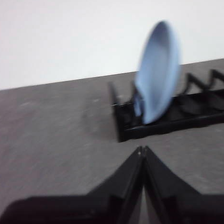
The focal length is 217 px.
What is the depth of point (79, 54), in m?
0.697
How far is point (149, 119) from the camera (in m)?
0.389
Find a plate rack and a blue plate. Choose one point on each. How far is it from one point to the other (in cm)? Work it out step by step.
Plate rack: pixel (196, 111), depth ≈ 43.3 cm
Blue plate: pixel (158, 73), depth ≈ 44.8 cm
Difference across the image ≈ 10.9 cm
Depth difference = 44.8 − 43.3 = 1.5 cm
Straight-line distance = √(difference across the image² + depth difference²) = √(10.9² + 1.5²) = 11.0 cm
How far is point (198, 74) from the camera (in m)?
0.690
